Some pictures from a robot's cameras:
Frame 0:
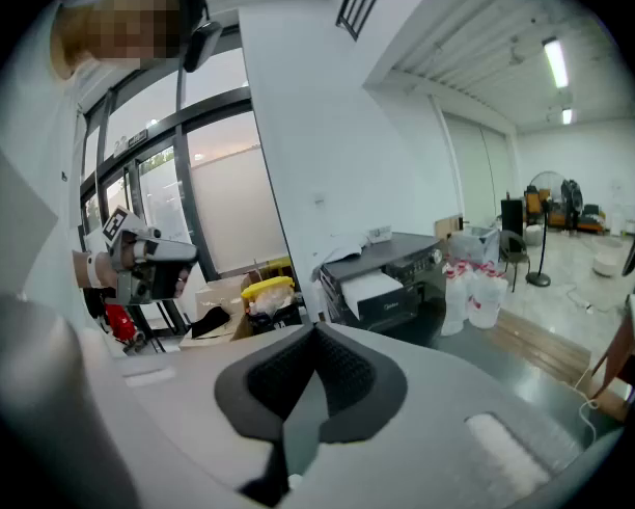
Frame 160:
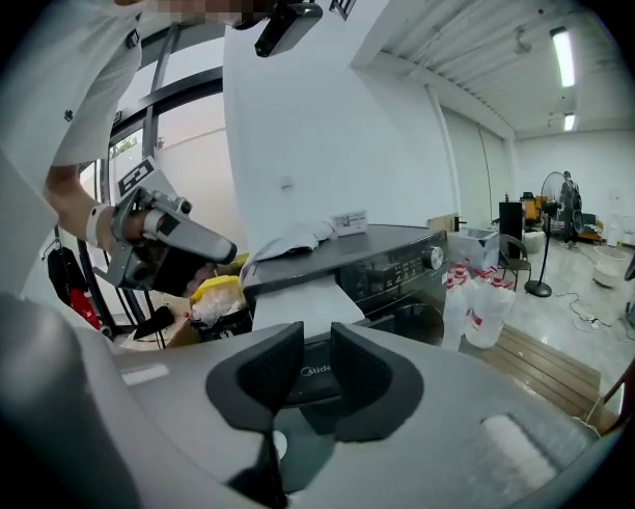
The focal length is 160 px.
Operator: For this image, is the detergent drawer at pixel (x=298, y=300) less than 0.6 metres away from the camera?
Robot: Yes
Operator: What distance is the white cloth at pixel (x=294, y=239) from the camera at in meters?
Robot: About 0.484 metres
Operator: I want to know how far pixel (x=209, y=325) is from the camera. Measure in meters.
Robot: About 0.751 metres
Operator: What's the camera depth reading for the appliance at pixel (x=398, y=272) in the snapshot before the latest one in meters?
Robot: About 0.615 metres
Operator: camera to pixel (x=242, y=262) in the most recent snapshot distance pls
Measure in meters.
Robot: About 1.516 metres
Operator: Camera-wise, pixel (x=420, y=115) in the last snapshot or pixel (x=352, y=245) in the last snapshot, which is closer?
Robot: Pixel (x=352, y=245) in the last snapshot
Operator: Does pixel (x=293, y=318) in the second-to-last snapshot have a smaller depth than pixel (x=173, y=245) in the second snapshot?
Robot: No
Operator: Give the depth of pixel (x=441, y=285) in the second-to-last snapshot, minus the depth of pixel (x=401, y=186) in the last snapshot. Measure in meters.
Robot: -0.584 metres
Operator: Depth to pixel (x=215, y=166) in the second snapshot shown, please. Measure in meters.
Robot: About 1.149 metres
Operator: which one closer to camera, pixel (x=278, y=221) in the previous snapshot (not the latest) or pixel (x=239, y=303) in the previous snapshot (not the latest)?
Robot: Pixel (x=239, y=303) in the previous snapshot (not the latest)
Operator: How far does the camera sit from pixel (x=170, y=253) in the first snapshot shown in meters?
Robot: About 0.177 metres
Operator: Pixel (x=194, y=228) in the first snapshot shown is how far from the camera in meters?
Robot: About 1.460 metres
